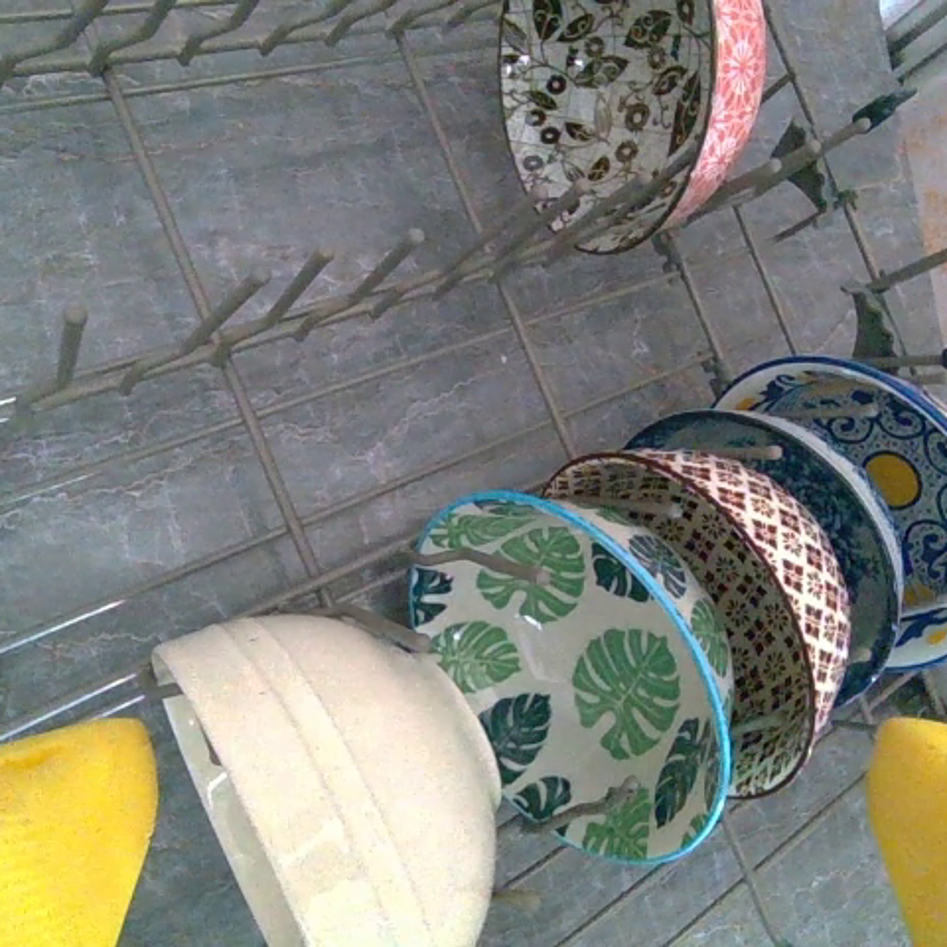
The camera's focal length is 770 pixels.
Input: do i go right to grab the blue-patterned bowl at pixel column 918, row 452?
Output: Yes.
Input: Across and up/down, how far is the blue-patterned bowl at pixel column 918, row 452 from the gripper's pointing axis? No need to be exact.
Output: 15 centimeters to the right; 5 centimeters down.
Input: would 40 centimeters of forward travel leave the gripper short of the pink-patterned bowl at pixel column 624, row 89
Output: No.
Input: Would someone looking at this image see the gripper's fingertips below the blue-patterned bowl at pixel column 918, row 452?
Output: Yes.
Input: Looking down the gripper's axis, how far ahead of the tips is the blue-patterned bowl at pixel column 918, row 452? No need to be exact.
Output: 19 centimeters.
